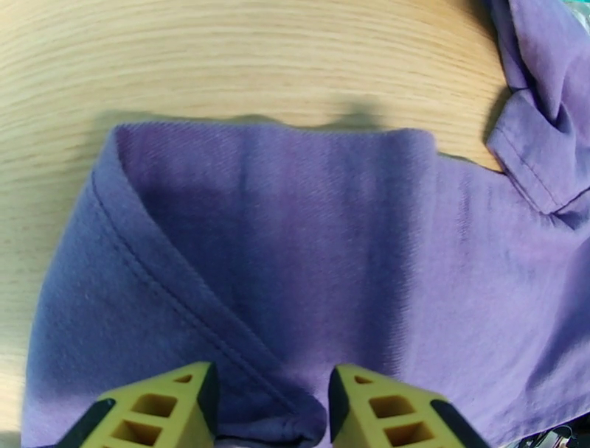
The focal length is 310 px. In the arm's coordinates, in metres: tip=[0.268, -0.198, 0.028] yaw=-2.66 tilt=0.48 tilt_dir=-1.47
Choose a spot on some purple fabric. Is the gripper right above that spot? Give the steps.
Purple fabric: pixel (273, 253)
Where the gripper would land: (279, 365)
Offset right in the image: about -0.001 m
Offset up in the image: about 0.039 m
Image right, in the arm's axes = (cos(yaw), sin(yaw)) = (cos(-2.66), sin(-2.66)) = (-0.886, -0.463)
Image up, in the arm's axes = (-sin(yaw), cos(yaw)) = (0.463, -0.886)
Move = offset right * image right + offset up * image up = -0.001 * (-0.886, -0.463) + 0.039 * (0.463, -0.886) = (0.019, -0.034) m
New position = tip + move = (0.268, -0.198) + (0.019, -0.034) = (0.287, -0.232) m
Length of the move = sqrt(0.019^2 + (-0.034)^2) = 0.039 m
Lined up (within 0.02 m)? 0.039 >= 0.02, so no
